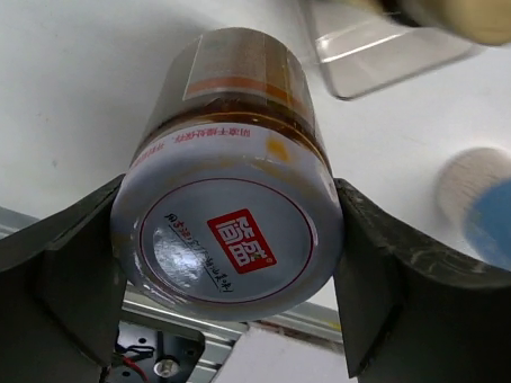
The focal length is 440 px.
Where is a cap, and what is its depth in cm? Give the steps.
Position in the image: (227, 228)
Edges: (111, 221), (341, 221)
Span in pixels = 341 − 111 = 230 px
Real span ≈ 5.6 cm
Depth = focal length × real span ÷ span in pixels = 440 × 5.6 ÷ 230 = 10.7 cm
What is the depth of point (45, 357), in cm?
8.0
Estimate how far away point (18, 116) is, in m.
0.28
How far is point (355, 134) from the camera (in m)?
0.30
